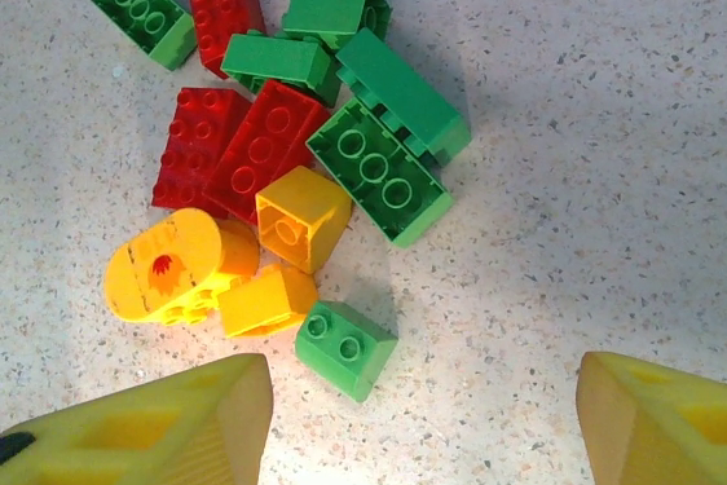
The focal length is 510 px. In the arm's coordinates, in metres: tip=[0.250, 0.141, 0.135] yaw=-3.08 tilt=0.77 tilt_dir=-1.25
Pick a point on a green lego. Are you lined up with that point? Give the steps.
Green lego: at (340, 344)
Going straight down, the gripper lands at: (496, 354)
Gap right in the picture ≈ -0.056 m
Gap up in the picture ≈ 0.005 m
Picture right, in the arm's axes = (cos(yaw), sin(yaw)) = (cos(-3.08), sin(-3.08)) = (-0.998, -0.062)
Picture up, in the arm's axes = (-sin(yaw), cos(yaw)) = (0.062, -0.998)
Move = gap right * picture right + gap up * picture up = -0.056 * (-0.998, -0.062) + 0.005 * (0.062, -0.998) = (0.056, -0.002) m
Target = tip + move = (0.250, 0.141) + (0.056, -0.002) = (0.306, 0.139) m
Distance to move = sqrt(0.056^2 + (-0.002)^2) = 0.056 m
Lined up (within 0.02 m)? 0.056 >= 0.02, so no
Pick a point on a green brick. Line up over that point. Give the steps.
Green brick: at (386, 180)
Going straight down, the gripper lands at: (496, 354)
Gap right in the picture ≈ -0.041 m
Gap up in the picture ≈ 0.073 m
Picture right, in the arm's axes = (cos(yaw), sin(yaw)) = (cos(-3.08), sin(-3.08)) = (-0.998, -0.062)
Picture up, in the arm's axes = (-sin(yaw), cos(yaw)) = (0.062, -0.998)
Move = gap right * picture right + gap up * picture up = -0.041 * (-0.998, -0.062) + 0.073 * (0.062, -0.998) = (0.045, -0.070) m
Target = tip + move = (0.250, 0.141) + (0.045, -0.070) = (0.295, 0.071) m
Distance to move = sqrt(0.045^2 + (-0.070)^2) = 0.083 m
Lined up already (within 0.02 m)? 0.083 >= 0.02, so no
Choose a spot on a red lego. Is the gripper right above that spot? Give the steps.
Red lego: at (225, 5)
Going straight down, the gripper lands at: (496, 354)
Gap right in the picture ≈ -0.128 m
Gap up in the picture ≈ 0.174 m
Picture right, in the arm's axes = (cos(yaw), sin(yaw)) = (cos(-3.08), sin(-3.08)) = (-0.998, -0.062)
Picture up, in the arm's axes = (-sin(yaw), cos(yaw)) = (0.062, -0.998)
Move = gap right * picture right + gap up * picture up = -0.128 * (-0.998, -0.062) + 0.174 * (0.062, -0.998) = (0.139, -0.166) m
Target = tip + move = (0.250, 0.141) + (0.139, -0.166) = (0.389, -0.025) m
Distance to move = sqrt(0.139^2 + (-0.166)^2) = 0.217 m
Lined up (within 0.02 m)? 0.217 >= 0.02, so no
